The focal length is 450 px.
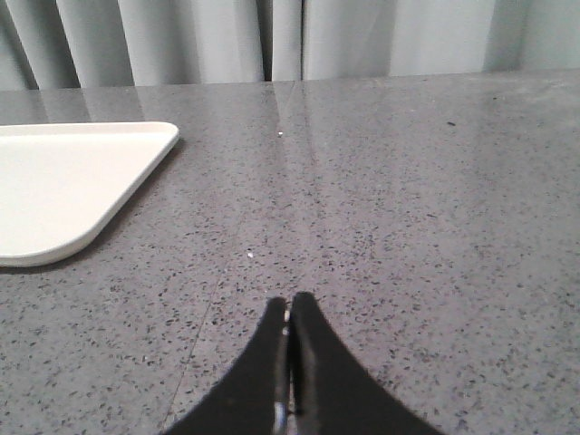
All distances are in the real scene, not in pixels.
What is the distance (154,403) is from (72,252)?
0.13 m

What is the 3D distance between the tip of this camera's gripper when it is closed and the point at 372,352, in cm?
8.9

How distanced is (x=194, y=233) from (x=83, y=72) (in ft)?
1.59

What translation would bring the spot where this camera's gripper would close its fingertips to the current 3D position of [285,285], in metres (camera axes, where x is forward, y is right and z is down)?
(0.118, -0.004, 0.010)

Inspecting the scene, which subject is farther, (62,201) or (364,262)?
(62,201)

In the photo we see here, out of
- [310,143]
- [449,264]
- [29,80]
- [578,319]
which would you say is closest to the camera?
[578,319]

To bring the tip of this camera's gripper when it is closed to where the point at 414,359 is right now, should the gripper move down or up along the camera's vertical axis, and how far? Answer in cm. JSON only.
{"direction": "down", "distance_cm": 3.2}

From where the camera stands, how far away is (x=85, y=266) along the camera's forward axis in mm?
261

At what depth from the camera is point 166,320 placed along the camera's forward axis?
218 mm

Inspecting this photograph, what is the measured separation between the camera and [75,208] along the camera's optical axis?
32.2 centimetres

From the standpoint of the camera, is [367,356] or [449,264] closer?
[367,356]

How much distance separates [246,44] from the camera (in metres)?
0.60

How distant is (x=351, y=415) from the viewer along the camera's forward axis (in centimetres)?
6.4

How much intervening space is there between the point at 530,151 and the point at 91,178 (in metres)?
0.35

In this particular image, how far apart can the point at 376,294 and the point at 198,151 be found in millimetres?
242

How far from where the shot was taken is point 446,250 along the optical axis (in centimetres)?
25.3

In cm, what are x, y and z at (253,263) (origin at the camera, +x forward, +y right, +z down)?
(25.4, -1.9, 3.2)

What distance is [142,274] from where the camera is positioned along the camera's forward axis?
25.2 cm

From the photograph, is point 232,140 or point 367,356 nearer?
point 367,356

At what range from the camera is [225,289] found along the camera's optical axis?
9.26 inches

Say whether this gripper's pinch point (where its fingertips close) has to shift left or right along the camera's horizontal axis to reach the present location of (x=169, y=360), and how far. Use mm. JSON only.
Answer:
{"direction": "left", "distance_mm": 54}

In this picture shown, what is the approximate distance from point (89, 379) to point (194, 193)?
16.8 cm

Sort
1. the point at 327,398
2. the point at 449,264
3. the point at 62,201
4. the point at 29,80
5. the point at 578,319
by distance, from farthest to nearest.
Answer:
the point at 29,80, the point at 62,201, the point at 449,264, the point at 578,319, the point at 327,398

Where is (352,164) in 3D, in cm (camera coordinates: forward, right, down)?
(36.4, 5.4, -3.5)

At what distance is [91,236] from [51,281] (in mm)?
35

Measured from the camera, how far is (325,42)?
588mm

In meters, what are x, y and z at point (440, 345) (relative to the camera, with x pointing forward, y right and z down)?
(0.194, 0.066, 0.060)
